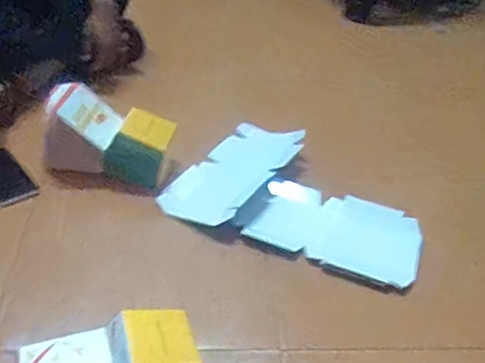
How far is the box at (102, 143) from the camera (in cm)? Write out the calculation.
Edge pixels: (45, 108), (173, 135)
Actual size ≈ 24.3 cm
Size in pixels = √((173 - 45)² + (135 - 108)²) = 131 px
Focal length ≈ 540 px
Distance = focal length × actual size / size in pixels = 540 × 24.3 / 131 = 100.2 cm
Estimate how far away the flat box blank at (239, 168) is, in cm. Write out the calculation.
Edge pixels: (191, 222), (301, 129)
Actual size ≈ 27.4 cm
Size in pixels = √((301 - 191)² + (222 - 129)²) = 144 px
Distance = focal length × actual size / size in pixels = 540 × 27.4 / 144 = 102.8 cm
